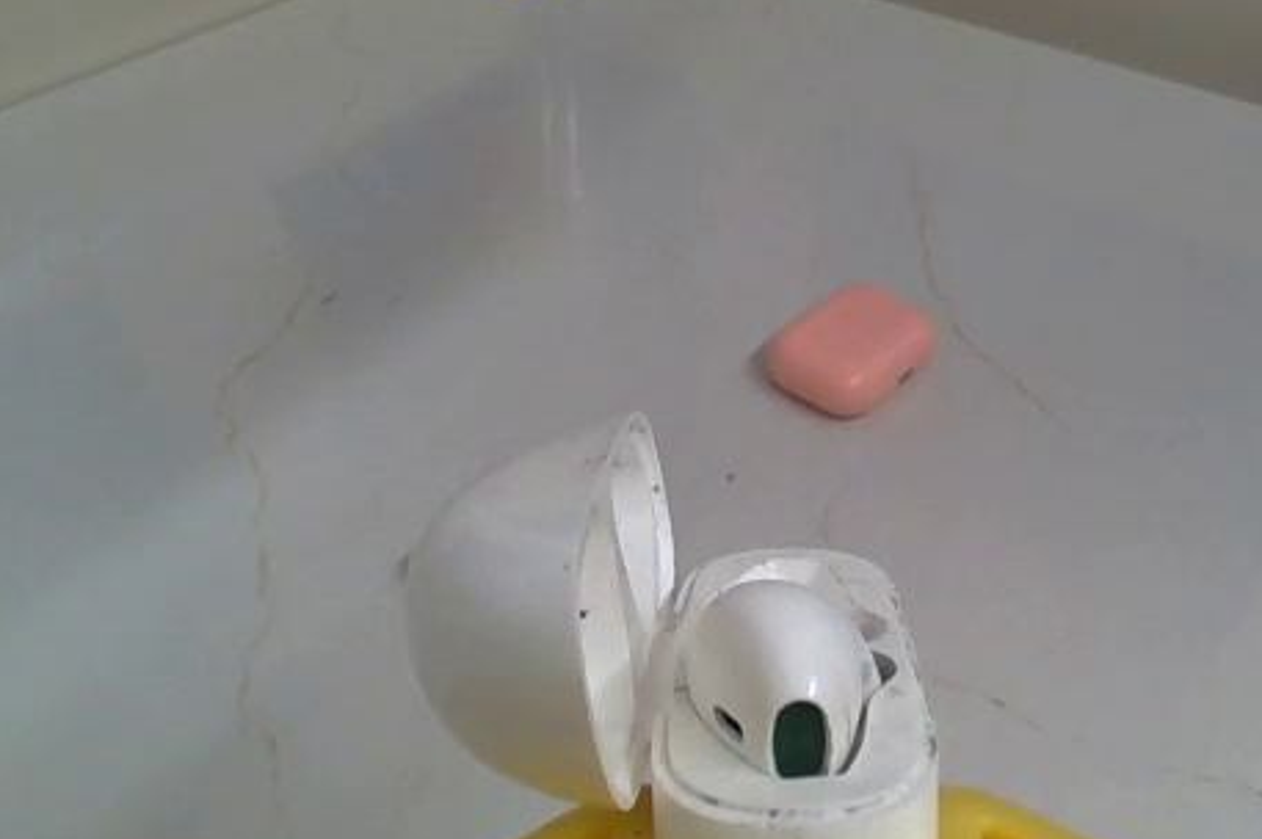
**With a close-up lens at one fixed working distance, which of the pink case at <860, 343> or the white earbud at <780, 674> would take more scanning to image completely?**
the pink case

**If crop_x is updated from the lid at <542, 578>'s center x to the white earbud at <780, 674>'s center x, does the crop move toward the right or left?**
right

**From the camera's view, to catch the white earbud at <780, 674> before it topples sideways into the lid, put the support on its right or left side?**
left

